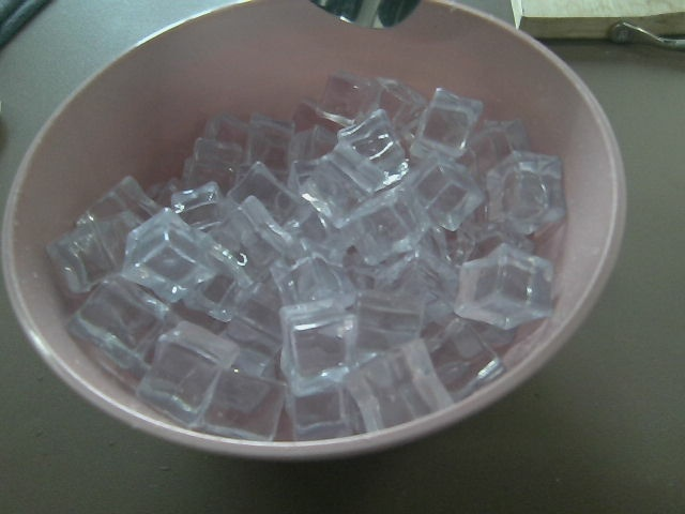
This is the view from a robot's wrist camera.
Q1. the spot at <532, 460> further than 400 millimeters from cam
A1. no

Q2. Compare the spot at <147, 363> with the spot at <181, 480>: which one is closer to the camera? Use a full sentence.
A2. Between the spot at <181, 480> and the spot at <147, 363>, the nearer to the camera turns out to be the spot at <147, 363>.

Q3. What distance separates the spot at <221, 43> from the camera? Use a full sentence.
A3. The distance from the camera to the spot at <221, 43> is 233 millimeters.

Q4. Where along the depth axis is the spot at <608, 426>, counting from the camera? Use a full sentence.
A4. The estimated depth of the spot at <608, 426> from the camera is 205 millimeters.

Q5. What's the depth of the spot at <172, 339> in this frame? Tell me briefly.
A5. The spot at <172, 339> sits 162 millimeters from the camera.

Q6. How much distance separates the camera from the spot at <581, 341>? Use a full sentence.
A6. By my estimate, the spot at <581, 341> is 226 millimeters from the camera.

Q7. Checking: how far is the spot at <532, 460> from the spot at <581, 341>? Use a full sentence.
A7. The distance separating the spot at <532, 460> and the spot at <581, 341> is roughly 61 millimeters.

